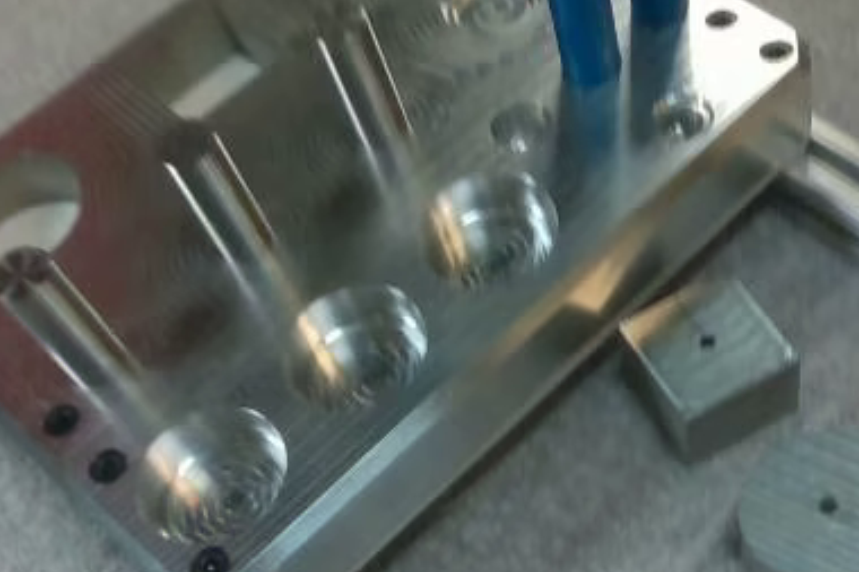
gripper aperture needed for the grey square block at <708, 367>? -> roughly 4.3 cm
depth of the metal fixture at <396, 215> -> roughly 40.1 cm
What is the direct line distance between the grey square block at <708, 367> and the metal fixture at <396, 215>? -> roughly 10.1 cm
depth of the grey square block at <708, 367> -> roughly 39.7 cm
